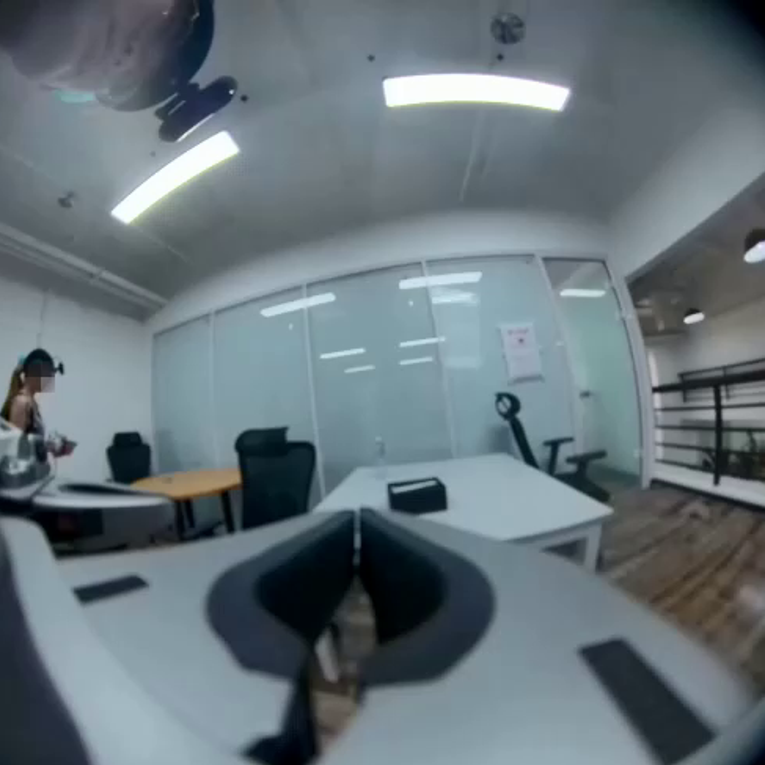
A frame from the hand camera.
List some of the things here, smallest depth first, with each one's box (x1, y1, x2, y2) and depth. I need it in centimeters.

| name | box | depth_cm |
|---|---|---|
| black box | [388, 478, 448, 515] | 75.8 |
| black office chair | [236, 427, 316, 529] | 121.9 |
| wooden table | [132, 468, 242, 536] | 137.0 |
| white paper poster | [500, 322, 542, 382] | 164.5 |

